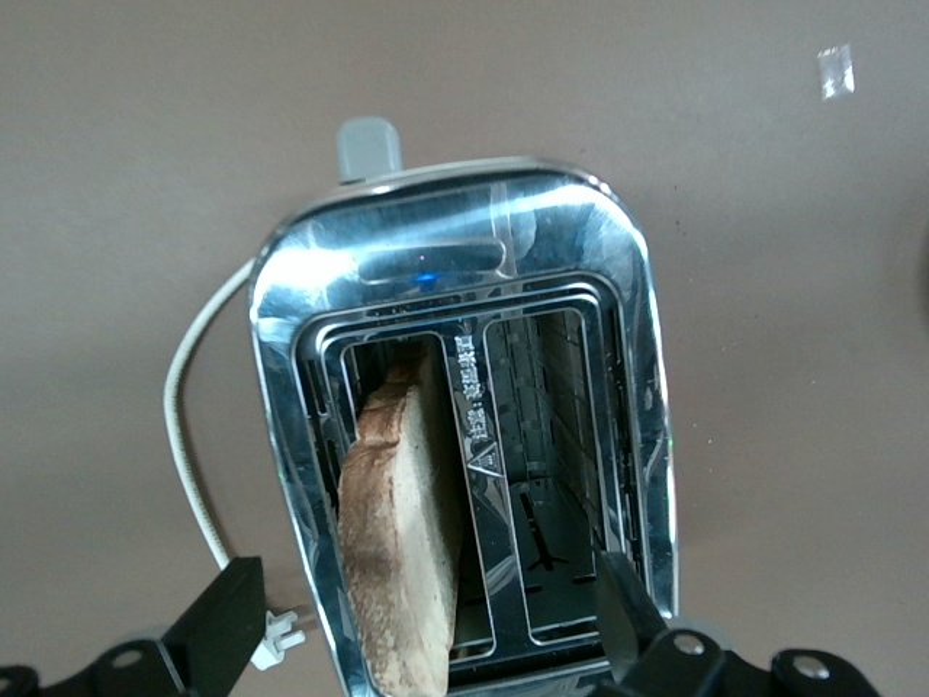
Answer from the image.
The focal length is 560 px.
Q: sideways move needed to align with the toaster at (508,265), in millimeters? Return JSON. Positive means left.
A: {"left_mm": -24}
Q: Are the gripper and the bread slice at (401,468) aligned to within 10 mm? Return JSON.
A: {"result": false}
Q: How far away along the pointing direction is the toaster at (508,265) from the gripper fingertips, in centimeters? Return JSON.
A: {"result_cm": 3.9}
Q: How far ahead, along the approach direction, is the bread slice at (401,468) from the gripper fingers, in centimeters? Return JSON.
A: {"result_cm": 2.4}
